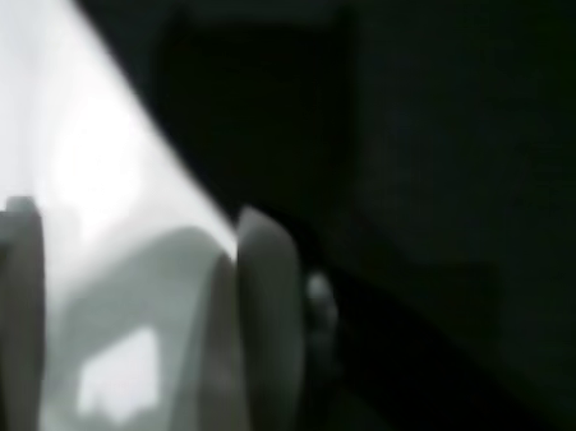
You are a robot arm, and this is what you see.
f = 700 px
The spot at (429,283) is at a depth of 0.14 m.
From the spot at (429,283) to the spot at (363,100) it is 0.04 m.
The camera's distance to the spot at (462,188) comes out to 0.14 m.
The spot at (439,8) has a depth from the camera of 0.15 m.
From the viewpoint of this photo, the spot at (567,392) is 0.14 m away.
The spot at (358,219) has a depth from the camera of 0.14 m.
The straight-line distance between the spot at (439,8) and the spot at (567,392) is 0.08 m.
